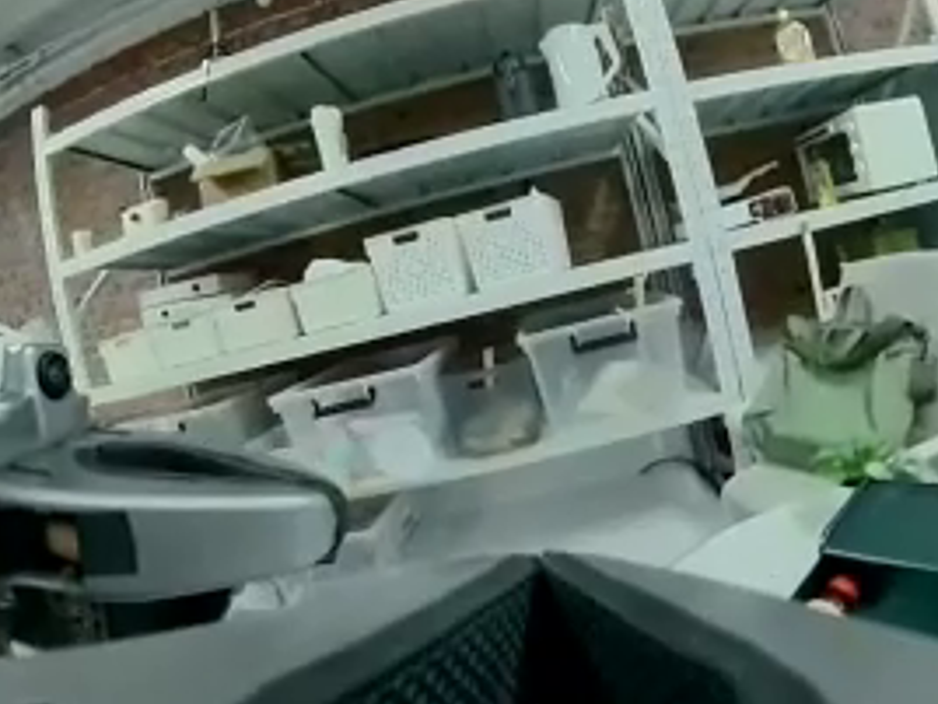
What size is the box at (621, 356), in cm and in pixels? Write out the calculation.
Actual size ≈ 37.4 cm
Edges: (535, 372), (679, 346)
Size in the image = sqrt((679 - 535)^2 + (372 - 346)^2) = 146 px
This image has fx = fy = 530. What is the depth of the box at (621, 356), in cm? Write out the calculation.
Distance = focal length * actual size / size in the image = 530 * 37.4 / 146 = 135.8 cm
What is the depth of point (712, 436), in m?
1.883
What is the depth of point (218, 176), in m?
1.343
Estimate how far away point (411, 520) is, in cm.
162.1
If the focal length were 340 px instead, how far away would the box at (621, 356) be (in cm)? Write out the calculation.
Distance = focal length * actual size / size in the image = 340 * 37.4 / 146 = 87.1 cm
